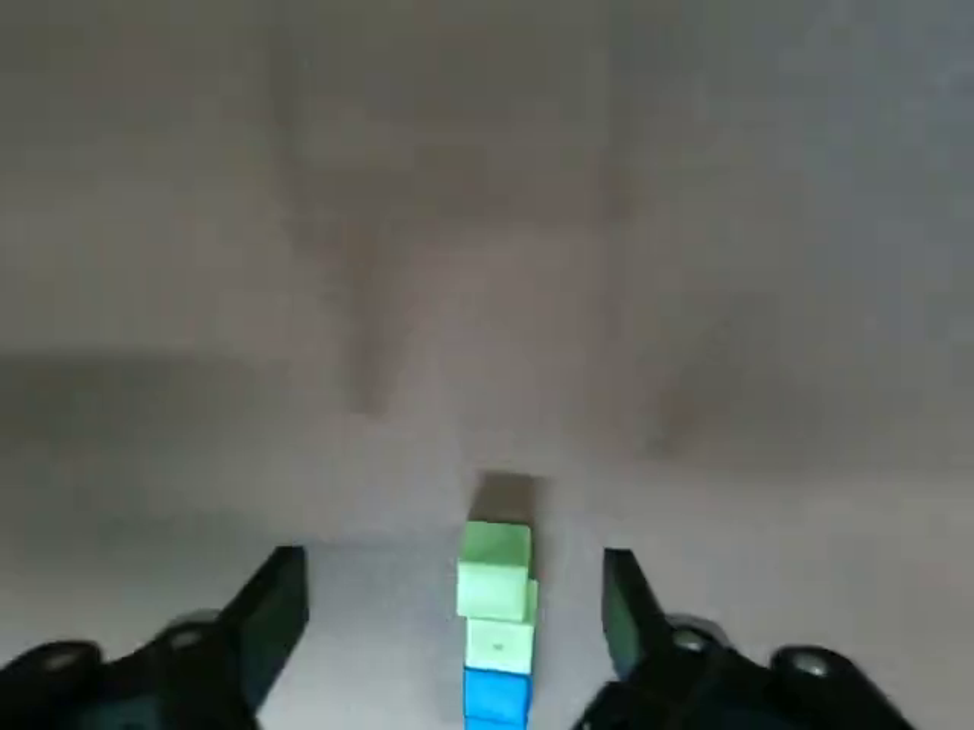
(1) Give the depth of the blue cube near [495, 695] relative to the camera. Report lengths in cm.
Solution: Roughly 18.0 cm from the viewpoint.
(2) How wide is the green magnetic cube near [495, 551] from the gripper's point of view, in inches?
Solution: 0.8 in
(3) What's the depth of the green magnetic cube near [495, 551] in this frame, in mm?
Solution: Estimated at 167 mm.
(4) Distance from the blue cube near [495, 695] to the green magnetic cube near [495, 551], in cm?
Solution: approx 5.1 cm
